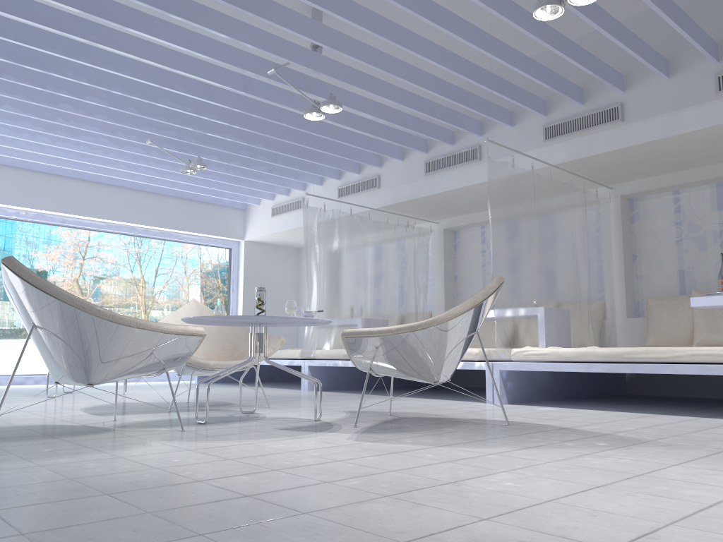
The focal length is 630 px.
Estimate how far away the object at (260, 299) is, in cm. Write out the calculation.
Opposite edges: (260, 286), (260, 315)
Real size: about 16.1 cm
Apparent size = 315 - 286 = 29 px
Depth = focal length * real size / apparent size = 630 * 16.1 / 29 = 349.8 cm
